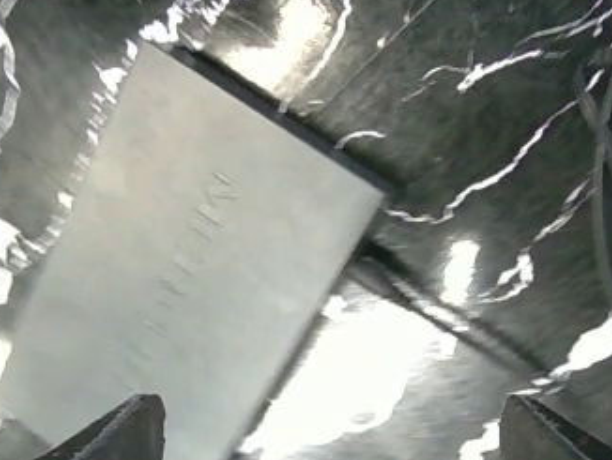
Q: Say the depth of the surface at <363, 68>. [metres]
A: Roughly 0.260 meters
Q: Not the pixel distance, the real one: how far is the surface at <410, 44> from the surface at <609, 293>, in metres?
A: Roughly 0.107 meters
Q: The surface at <40, 218> vs the surface at <609, 293>, which is nearer the lens?
A: The surface at <609, 293>
Q: From the camera, how far is the surface at <410, 44>, in metres?
A: Roughly 0.253 meters
Q: What is the Euclidean distance between the surface at <363, 68> and the surface at <192, 107>, in metres?
A: Roughly 0.060 meters
Q: Please tell me the depth of the surface at <443, 179> as seen from the camera. [metres]
A: Roughly 0.255 meters
Q: Compute the depth of the surface at <192, 107> in camera coordinates. [metres]
A: Roughly 0.255 meters
